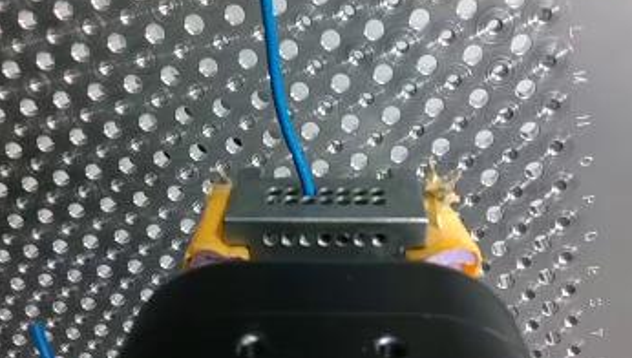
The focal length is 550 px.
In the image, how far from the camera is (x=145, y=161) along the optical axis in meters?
0.288

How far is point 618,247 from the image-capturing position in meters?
0.269

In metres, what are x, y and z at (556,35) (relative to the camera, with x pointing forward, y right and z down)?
(0.231, 0.102, -0.061)

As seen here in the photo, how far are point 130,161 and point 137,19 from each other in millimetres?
76

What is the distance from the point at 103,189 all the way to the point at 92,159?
0.057ft

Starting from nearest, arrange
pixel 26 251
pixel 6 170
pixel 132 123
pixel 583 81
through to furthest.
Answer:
pixel 583 81 → pixel 132 123 → pixel 6 170 → pixel 26 251

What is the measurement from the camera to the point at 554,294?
11.27 inches

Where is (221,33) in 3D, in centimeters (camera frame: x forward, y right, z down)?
(25.2, -4.3, -6.7)

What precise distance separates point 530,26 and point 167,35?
16.3 centimetres

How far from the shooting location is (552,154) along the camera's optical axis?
25.4cm

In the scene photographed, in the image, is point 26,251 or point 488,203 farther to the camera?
point 26,251

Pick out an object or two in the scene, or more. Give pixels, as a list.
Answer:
- grey connector [326,212]
- blue cable [276,64]

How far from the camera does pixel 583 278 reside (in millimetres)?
280

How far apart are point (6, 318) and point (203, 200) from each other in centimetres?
16.9

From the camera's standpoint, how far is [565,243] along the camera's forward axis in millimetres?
273

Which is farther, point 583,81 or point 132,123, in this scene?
point 132,123

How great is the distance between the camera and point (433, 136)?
0.847ft

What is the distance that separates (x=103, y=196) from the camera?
302mm
